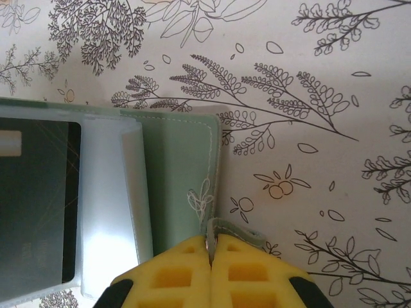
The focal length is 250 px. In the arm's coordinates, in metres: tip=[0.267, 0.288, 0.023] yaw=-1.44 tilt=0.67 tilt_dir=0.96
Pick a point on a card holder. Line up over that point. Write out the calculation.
Card holder: pixel (180, 161)
Spot straight below the gripper: (221, 241)
Offset right in the image ~ -0.018 m
Offset up in the image ~ 0.033 m
Image right, in the arm's axes = (cos(yaw), sin(yaw)) = (cos(-1.44), sin(-1.44)) = (0.130, -0.991)
Image up, in the arm's axes = (-sin(yaw), cos(yaw)) = (0.991, 0.130)
Move = offset right * image right + offset up * image up = -0.018 * (0.130, -0.991) + 0.033 * (0.991, 0.130) = (0.030, 0.022) m
Goal = tip + move = (0.267, 0.288) + (0.030, 0.022) = (0.297, 0.310) m
Length of the move = sqrt(0.030**2 + 0.022**2) = 0.037 m
Already lined up (within 0.02 m)? 0.037 >= 0.02, so no
